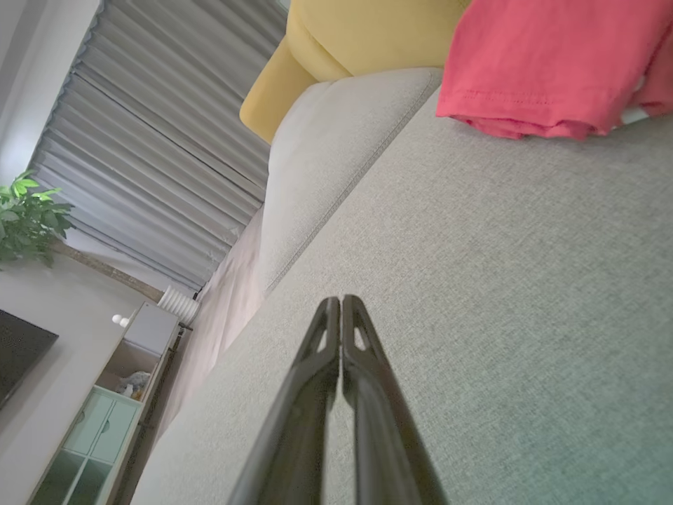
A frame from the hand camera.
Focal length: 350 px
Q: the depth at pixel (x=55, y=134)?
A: 10.8 ft.
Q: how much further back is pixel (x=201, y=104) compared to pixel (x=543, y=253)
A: 10.6 ft.
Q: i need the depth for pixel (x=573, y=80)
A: 0.6 ft.
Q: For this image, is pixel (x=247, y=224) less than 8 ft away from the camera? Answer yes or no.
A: No.
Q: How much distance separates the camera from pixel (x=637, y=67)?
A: 0.5 ft.
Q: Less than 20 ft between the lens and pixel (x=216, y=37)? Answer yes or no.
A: Yes.
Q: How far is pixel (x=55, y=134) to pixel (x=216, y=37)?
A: 5.9 ft.
